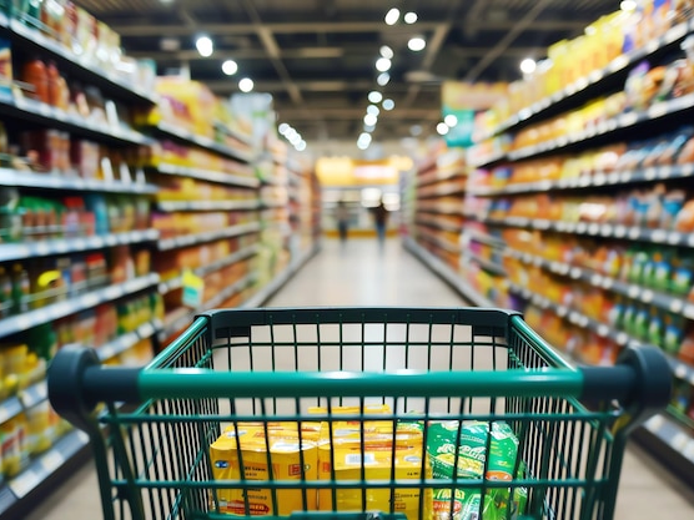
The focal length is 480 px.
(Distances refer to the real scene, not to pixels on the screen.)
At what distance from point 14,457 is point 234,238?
4.00 meters

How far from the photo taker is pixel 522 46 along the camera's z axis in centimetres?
899

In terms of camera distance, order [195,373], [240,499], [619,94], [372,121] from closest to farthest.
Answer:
[195,373]
[240,499]
[619,94]
[372,121]

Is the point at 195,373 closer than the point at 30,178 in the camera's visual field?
Yes

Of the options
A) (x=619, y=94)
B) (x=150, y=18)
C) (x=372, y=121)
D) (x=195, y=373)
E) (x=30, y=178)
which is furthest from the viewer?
(x=372, y=121)

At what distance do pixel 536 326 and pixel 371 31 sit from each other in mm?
6592

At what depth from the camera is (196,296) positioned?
305 cm

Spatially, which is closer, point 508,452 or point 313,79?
point 508,452

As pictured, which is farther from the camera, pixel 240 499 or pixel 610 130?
pixel 610 130

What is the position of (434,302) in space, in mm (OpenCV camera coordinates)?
(1153, 555, 6205)

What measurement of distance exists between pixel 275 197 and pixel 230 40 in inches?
126

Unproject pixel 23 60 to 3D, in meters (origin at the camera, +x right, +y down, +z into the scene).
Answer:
(-1.51, -0.93, 2.25)

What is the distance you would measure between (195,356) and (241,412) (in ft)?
6.44

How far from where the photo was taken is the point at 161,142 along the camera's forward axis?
11.8 feet

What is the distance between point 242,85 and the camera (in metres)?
11.7

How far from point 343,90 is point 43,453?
1182cm

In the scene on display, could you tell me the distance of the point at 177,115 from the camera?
3793mm

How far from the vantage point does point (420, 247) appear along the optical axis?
1292 centimetres

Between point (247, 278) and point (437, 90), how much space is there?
8.61m

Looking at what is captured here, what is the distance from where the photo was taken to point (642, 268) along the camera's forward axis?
2.70 metres

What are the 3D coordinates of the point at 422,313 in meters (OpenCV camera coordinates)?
(0.19, 0.13, 1.16)

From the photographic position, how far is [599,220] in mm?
3096

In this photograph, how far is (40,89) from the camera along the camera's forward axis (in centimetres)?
216
